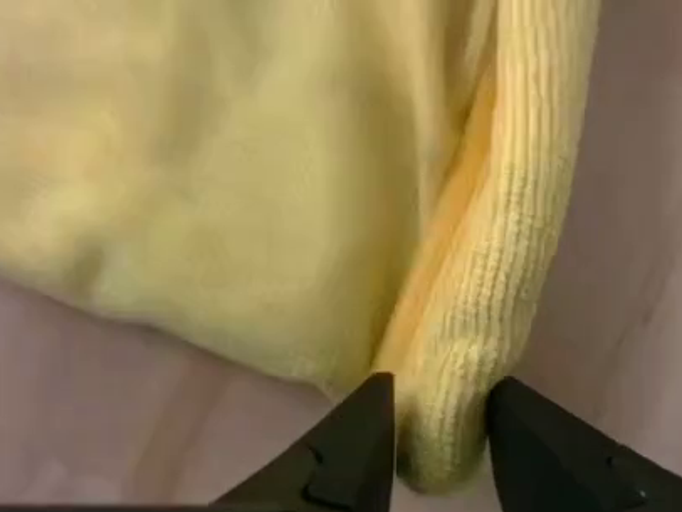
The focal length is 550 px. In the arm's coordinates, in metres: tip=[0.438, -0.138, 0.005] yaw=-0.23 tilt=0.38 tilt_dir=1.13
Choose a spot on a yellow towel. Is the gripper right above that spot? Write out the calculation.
Yellow towel: pixel (264, 173)
Spot straight below the gripper: (451, 400)
Offset right in the picture ≈ -0.039 m
Offset up in the picture ≈ 0.047 m
Picture right, in the arm's axes = (cos(yaw), sin(yaw)) = (cos(-0.23), sin(-0.23)) = (0.974, -0.228)
Picture up, in the arm's axes = (-sin(yaw), cos(yaw)) = (0.228, 0.974)
Move = offset right * picture right + offset up * picture up = -0.039 * (0.974, -0.228) + 0.047 * (0.228, 0.974) = (-0.027, 0.055) m
Goal = tip + move = (0.438, -0.138) + (-0.027, 0.055) = (0.411, -0.083) m
Distance to move = sqrt((-0.027)^2 + 0.055^2) = 0.061 m
Lined up (within 0.02 m)? 0.061 >= 0.02, so no
